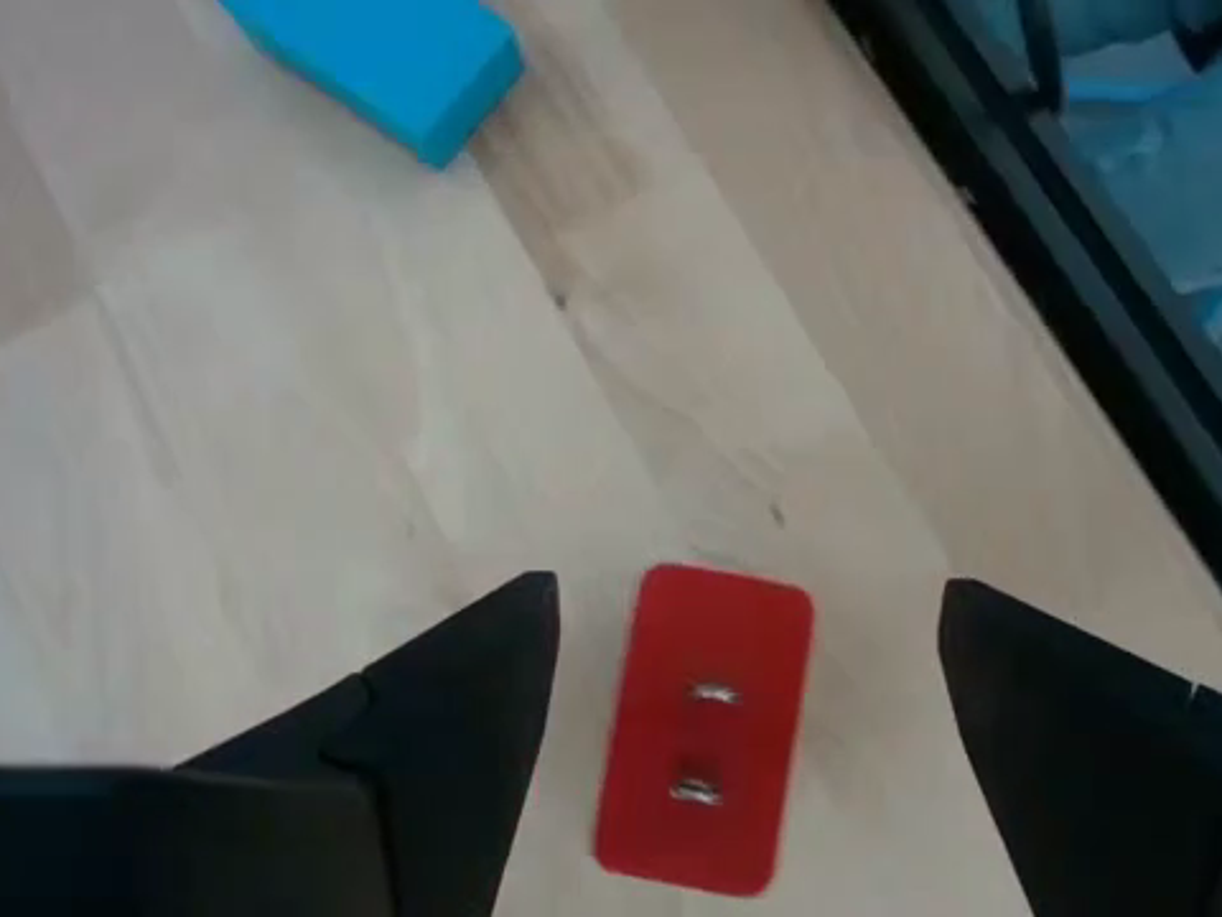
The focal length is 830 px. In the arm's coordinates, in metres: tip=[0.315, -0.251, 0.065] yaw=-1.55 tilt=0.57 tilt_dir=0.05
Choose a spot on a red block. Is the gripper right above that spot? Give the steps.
Red block: pixel (703, 727)
Spot straight below the gripper: (739, 615)
Offset right in the image ≈ -0.005 m
Offset up in the image ≈ -0.017 m
Image right, in the arm's axes = (cos(yaw), sin(yaw)) = (cos(-1.55), sin(-1.55)) = (0.021, -1.000)
Image up, in the arm's axes = (-sin(yaw), cos(yaw)) = (1.000, 0.021)
Move = offset right * image right + offset up * image up = -0.005 * (0.021, -1.000) + (-0.017) * (1.000, 0.021) = (-0.017, 0.005) m
Target = tip + move = (0.315, -0.251) + (-0.017, 0.005) = (0.298, -0.246) m
Distance to move = sqrt((-0.017)^2 + 0.005^2) = 0.018 m
Lined up (within 0.02 m)? 0.018 < 0.02, so yes
